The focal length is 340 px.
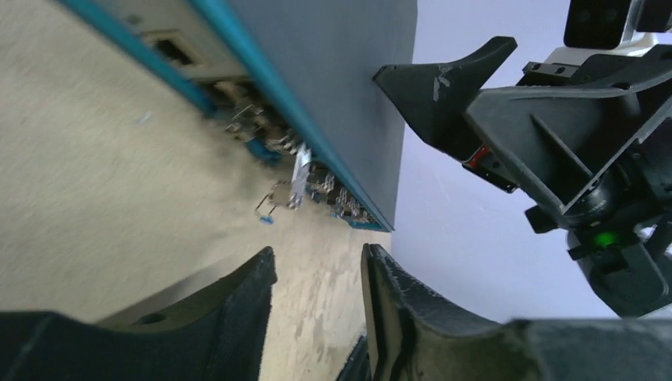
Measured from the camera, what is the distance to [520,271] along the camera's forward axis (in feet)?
2.190

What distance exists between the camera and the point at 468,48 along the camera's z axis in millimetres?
638

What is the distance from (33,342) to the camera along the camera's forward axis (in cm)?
3.3

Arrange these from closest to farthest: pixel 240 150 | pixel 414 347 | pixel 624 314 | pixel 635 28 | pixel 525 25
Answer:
pixel 414 347
pixel 240 150
pixel 635 28
pixel 624 314
pixel 525 25

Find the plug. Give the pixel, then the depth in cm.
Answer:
[298,181], 15.0 cm

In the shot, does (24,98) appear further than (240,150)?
No

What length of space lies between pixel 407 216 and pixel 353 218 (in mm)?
495

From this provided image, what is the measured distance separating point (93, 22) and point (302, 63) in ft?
0.205

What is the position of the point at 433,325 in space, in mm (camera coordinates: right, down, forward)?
(19, 27, 70)

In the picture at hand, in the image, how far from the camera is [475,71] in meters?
0.252

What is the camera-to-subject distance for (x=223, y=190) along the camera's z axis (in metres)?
0.155

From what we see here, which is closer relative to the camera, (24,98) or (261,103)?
(24,98)

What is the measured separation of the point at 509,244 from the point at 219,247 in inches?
25.66

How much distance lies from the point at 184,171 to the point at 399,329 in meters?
0.097

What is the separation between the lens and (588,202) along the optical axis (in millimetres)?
251

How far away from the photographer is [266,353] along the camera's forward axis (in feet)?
0.673

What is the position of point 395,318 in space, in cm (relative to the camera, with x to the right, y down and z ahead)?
(1.5, 3.4, 9.3)

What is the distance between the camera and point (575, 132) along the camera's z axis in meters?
0.170
